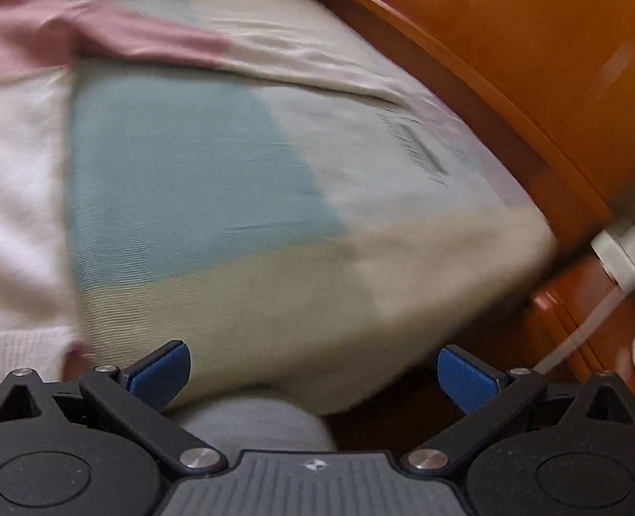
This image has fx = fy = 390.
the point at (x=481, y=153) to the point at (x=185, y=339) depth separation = 27.5 centimetres.
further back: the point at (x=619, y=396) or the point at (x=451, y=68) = The point at (x=451, y=68).
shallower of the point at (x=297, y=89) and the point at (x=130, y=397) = The point at (x=130, y=397).
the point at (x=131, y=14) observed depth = 33.7 centimetres.
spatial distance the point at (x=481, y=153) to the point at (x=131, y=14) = 45.4 centimetres.
